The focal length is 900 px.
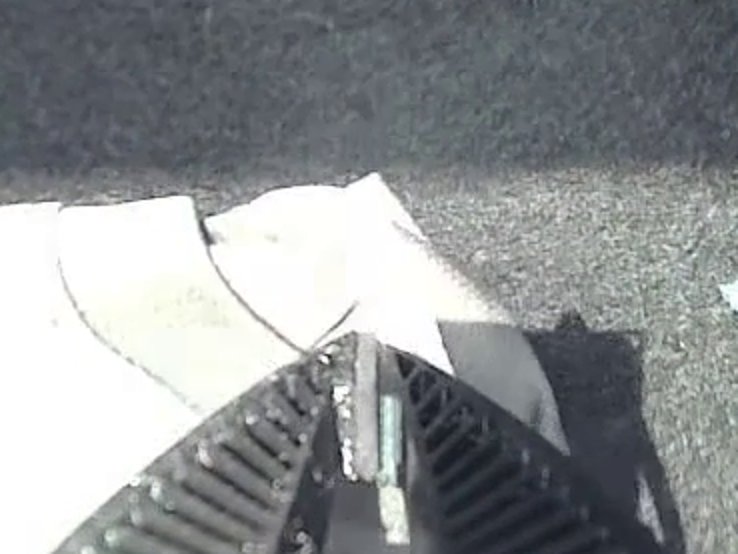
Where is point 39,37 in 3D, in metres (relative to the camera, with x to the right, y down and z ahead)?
(-0.054, -0.039, 0.150)

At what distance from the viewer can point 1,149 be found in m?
0.15

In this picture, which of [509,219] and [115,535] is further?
[509,219]

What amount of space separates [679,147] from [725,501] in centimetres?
6.5

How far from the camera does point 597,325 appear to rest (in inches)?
6.09

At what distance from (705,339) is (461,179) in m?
0.05

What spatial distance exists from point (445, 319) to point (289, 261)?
0.091ft

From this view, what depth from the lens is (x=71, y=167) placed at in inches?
6.08

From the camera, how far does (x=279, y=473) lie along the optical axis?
0.11 metres

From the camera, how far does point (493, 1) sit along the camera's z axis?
0.469 feet

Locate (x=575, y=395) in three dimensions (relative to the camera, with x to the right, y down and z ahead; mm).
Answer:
(36, 21, 158)

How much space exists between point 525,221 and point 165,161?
0.06 m

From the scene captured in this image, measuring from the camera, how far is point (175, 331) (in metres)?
0.15

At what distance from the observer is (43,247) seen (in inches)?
5.90

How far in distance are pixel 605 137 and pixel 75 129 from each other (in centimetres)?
8.8

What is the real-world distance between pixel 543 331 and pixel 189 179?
66 mm

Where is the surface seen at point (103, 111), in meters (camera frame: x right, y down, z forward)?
(-0.044, -0.028, 0.152)

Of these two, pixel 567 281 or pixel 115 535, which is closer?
pixel 115 535

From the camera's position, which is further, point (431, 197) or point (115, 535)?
point (431, 197)

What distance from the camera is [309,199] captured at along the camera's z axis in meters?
0.15

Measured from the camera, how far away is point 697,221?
149mm
